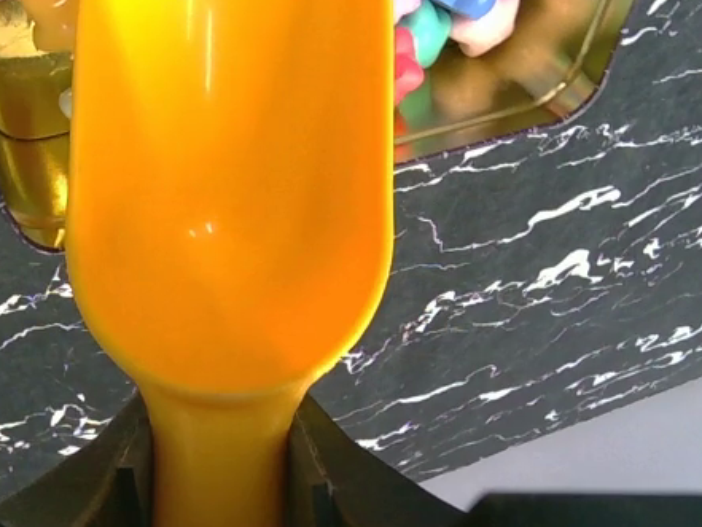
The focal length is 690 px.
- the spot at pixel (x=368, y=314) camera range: 11.4 cm
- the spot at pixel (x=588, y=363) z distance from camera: 52.2 cm
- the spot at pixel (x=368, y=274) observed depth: 11.5 cm
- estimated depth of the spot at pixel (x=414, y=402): 44.9 cm
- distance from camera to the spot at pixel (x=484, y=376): 46.3 cm
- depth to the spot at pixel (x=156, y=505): 10.8 cm
